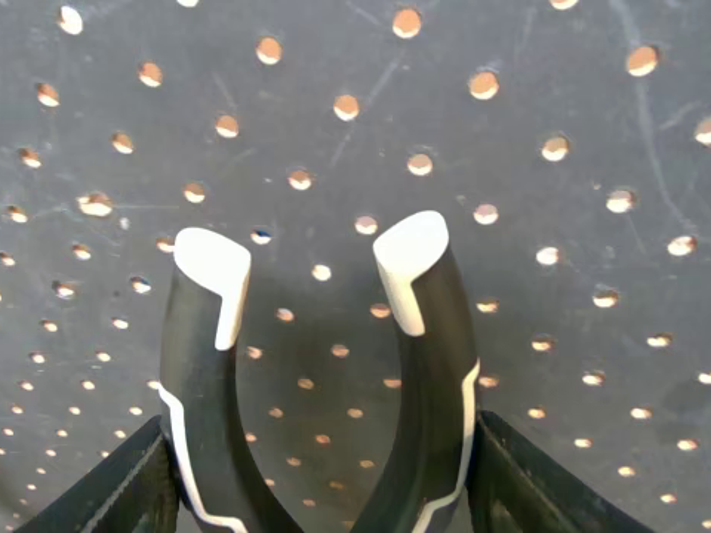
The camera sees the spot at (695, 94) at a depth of 9 centimetres.
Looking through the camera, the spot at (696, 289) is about 11 centimetres away.
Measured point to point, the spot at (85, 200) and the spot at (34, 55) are 3 centimetres apart.
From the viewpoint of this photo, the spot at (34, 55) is 9 centimetres away.
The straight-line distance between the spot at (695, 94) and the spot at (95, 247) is 13 centimetres.
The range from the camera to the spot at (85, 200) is 11 centimetres.
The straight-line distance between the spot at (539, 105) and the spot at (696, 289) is 6 centimetres.
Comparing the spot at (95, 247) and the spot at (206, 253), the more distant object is the spot at (95, 247).
